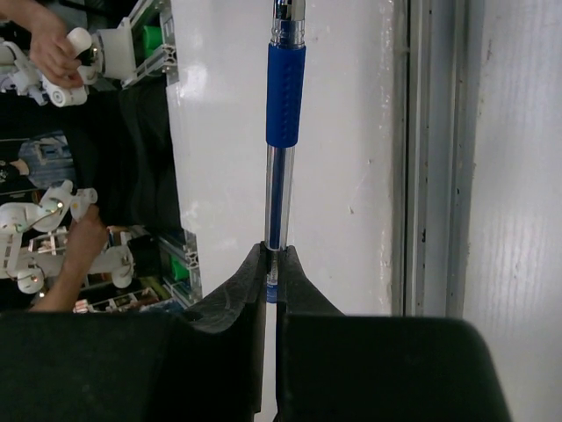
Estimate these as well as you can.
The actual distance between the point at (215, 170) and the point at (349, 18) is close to 0.362 meters.
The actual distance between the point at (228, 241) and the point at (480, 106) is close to 0.453 meters.
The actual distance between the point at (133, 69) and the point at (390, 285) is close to 0.805 meters.
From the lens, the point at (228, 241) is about 0.597 meters away.
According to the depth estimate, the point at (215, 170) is 0.598 meters from the camera.
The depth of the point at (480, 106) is 0.230 meters.
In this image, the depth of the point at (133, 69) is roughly 0.827 meters.
